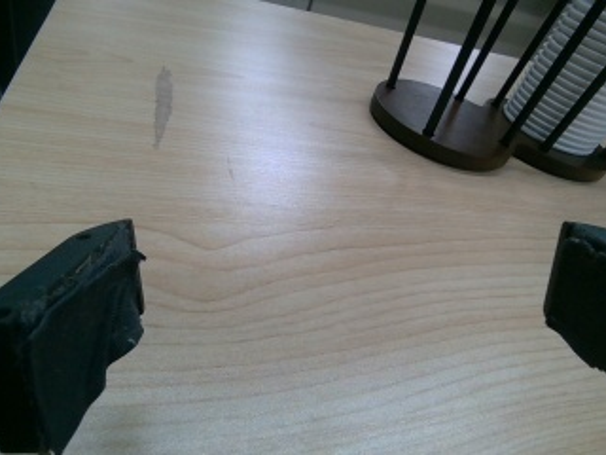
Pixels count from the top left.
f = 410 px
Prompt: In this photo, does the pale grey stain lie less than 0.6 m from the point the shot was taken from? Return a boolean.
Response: True

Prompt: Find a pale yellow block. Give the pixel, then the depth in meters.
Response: I can't see the pale yellow block here.

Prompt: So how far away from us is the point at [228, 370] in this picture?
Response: Approx. 0.129 m.

